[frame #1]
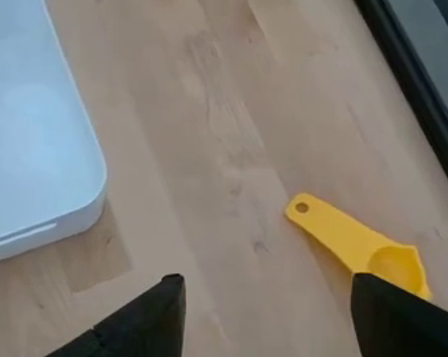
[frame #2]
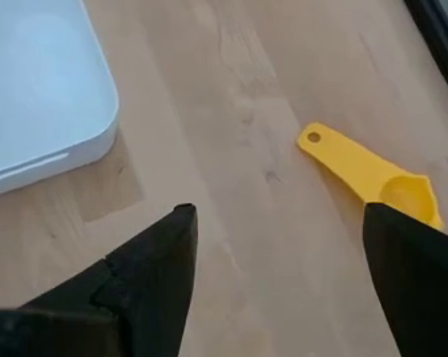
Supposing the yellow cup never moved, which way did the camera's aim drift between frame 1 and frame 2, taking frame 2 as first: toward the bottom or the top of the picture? the top
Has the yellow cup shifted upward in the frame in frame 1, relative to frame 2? no
